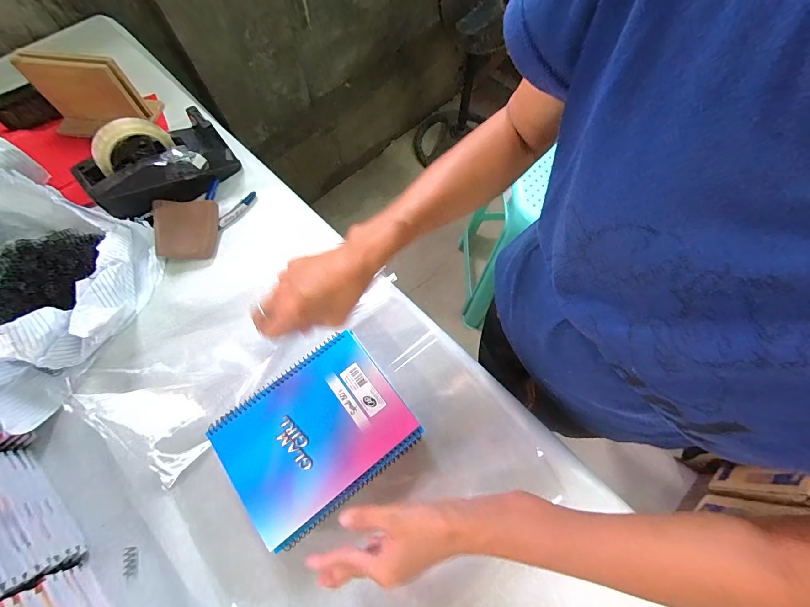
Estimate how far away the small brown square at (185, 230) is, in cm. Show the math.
Edges: (153, 229), (218, 229)
Actual size ~ 10.0 cm
Size in the image = 218 - 153 = 65 px
Focal length ~ 350 px
Depth = focal length * actual size / size in the image = 350 * 10.0 / 65 = 53.8 cm
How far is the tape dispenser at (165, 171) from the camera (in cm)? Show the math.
Edges: (84, 190), (225, 142)
Actual size ~ 22.8 cm
Size in the image = sqrt((225 - 84)**2 + (190 - 142)**2) = 149 px
Depth = focal length * actual size / size in the image = 350 * 22.8 / 149 = 53.6 cm
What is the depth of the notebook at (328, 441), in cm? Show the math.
Edges: (238, 496), (392, 385)
Actual size ~ 21.7 cm
Size in the image = sqrt((392 - 238)**2 + (496 - 385)**2) = 190 px
Depth = focal length * actual size / size in the image = 350 * 21.7 / 190 = 40.0 cm
